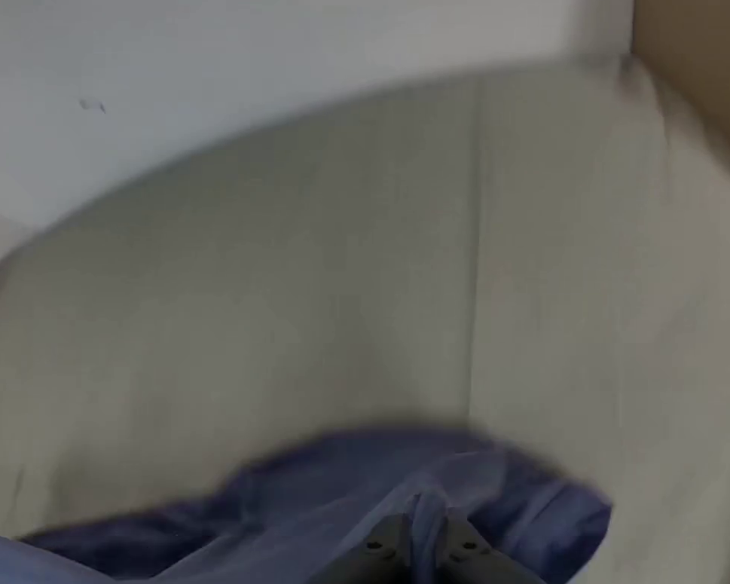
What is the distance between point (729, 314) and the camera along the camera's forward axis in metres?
0.262

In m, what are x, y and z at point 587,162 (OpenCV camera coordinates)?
(0.241, -0.150, 0.421)

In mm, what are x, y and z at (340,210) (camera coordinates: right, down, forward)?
(-28, -89, 466)

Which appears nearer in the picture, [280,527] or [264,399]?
[280,527]

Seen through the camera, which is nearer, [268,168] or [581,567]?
[581,567]

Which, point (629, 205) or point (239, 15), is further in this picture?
point (239, 15)

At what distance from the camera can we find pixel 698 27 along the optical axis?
1.210ft

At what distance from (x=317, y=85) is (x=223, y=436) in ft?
1.872

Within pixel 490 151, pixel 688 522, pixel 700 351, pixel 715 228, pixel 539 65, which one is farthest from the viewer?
pixel 539 65

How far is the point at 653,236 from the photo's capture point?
333 millimetres

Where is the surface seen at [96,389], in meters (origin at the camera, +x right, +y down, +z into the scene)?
(-0.294, 0.096, 0.403)

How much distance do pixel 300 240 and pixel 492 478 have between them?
308 mm

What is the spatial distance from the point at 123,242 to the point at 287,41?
15.34 inches

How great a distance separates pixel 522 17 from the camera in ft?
1.856

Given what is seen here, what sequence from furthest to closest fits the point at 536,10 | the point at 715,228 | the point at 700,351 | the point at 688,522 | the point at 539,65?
the point at 539,65, the point at 536,10, the point at 715,228, the point at 700,351, the point at 688,522

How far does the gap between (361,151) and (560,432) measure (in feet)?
1.378

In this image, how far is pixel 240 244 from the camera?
478mm

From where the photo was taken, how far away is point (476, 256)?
0.369 meters

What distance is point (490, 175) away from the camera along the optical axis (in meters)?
0.440

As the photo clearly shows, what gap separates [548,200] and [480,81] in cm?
31.4

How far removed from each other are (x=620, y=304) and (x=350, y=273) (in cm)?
23.7

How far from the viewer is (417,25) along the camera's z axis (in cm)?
58.8

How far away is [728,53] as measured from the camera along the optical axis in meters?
0.329
